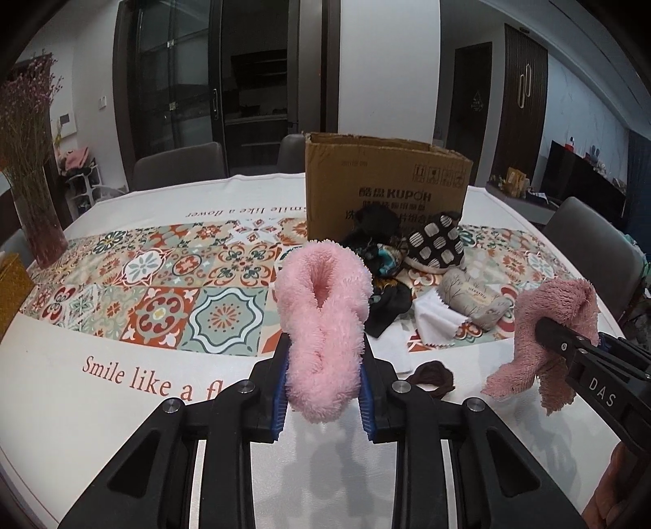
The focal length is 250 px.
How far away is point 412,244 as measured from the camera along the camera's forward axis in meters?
0.315

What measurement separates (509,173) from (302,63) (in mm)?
2187

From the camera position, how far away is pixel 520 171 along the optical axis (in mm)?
1756

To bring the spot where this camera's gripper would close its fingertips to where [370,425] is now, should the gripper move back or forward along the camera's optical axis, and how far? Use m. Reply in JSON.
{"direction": "back", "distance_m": 0.063}

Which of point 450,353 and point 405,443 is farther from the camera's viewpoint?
point 450,353

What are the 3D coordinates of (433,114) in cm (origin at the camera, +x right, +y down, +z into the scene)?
(66.6, -97.2, 116.5)

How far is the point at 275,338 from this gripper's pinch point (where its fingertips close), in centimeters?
12.5

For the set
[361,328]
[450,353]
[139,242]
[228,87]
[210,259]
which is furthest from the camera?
[228,87]

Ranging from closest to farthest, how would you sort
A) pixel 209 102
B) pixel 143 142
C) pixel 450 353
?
pixel 450 353 → pixel 209 102 → pixel 143 142

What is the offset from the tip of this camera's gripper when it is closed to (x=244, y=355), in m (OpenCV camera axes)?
(-0.075, 0.042, 0.096)

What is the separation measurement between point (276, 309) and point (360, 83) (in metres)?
1.403

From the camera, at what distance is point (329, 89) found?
111.2 cm

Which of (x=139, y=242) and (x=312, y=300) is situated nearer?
(x=312, y=300)

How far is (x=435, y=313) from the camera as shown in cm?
24.2

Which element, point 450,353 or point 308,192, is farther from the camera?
point 308,192

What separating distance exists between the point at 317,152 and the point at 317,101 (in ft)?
4.444

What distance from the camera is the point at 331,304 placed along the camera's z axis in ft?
0.356

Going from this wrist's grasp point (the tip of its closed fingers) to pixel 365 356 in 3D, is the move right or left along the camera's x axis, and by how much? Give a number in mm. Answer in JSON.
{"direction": "right", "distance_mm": 18}

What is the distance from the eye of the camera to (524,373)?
5.02 inches

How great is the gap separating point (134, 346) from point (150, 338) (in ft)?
0.078

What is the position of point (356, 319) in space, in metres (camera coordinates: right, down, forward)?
(0.014, 0.018, 0.106)

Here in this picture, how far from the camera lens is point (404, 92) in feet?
3.585

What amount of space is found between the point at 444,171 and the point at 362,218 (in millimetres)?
134

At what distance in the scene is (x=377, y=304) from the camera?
24.1cm

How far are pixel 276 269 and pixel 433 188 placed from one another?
0.797 feet

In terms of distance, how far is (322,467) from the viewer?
0.148m

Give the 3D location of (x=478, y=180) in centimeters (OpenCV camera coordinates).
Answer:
(179.7, -111.7, 232.8)
